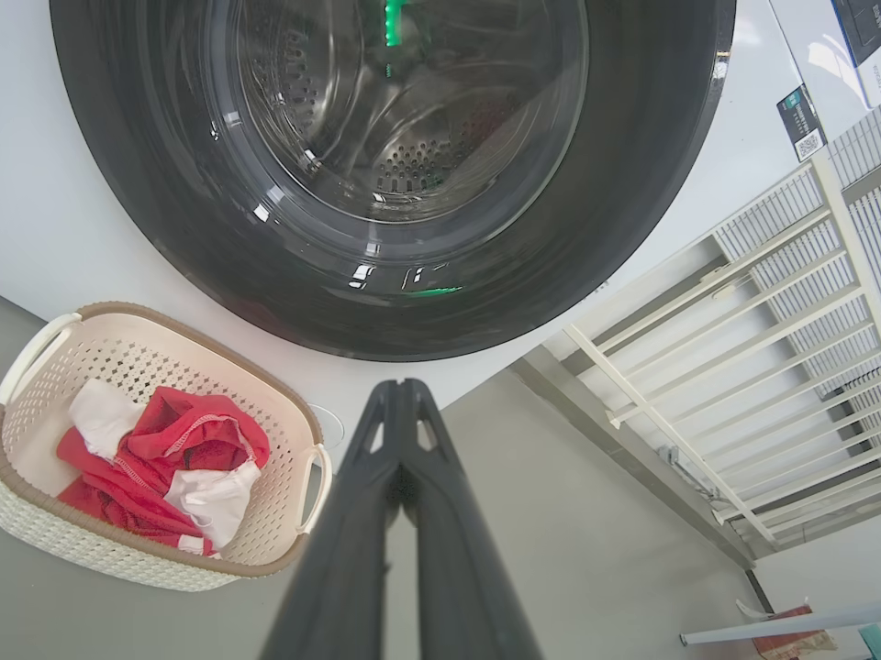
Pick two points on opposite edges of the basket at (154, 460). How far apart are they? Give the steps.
True span ≈ 25.3 cm
Edge pixels: (105, 572), (208, 339)
Apparent span = √((208 − 105)² + (572 − 339)²) = 255 px
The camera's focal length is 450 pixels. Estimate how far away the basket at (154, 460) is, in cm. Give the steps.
Distance from the camera = focal length × true span ÷ apparent span = 450 × 25.3 ÷ 255 = 44.6 cm
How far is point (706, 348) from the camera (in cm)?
185.0
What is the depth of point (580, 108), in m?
0.36
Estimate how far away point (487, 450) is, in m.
1.19
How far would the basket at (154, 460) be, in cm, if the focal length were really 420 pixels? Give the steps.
Distance from the camera = focal length × true span ÷ apparent span = 420 × 25.3 ÷ 255 = 41.7 cm
